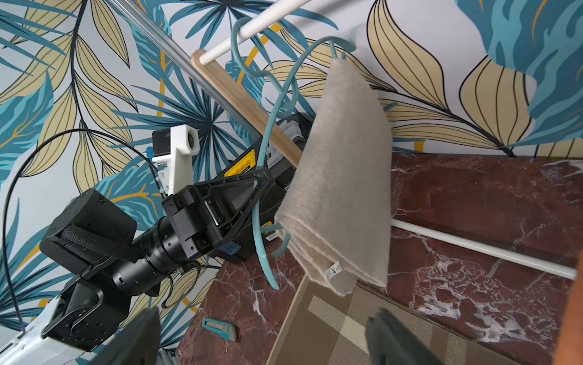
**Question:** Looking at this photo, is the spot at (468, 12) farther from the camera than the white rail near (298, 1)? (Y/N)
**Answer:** Y

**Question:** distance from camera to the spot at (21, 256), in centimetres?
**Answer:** approx. 55.7 cm

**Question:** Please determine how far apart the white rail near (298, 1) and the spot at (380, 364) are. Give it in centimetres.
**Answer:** approx. 22.3 cm

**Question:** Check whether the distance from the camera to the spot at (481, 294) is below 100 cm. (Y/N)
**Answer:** Y

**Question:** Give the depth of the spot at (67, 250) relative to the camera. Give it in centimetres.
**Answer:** approx. 23.9 cm

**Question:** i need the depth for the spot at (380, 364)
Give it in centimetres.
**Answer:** approx. 9.7 cm

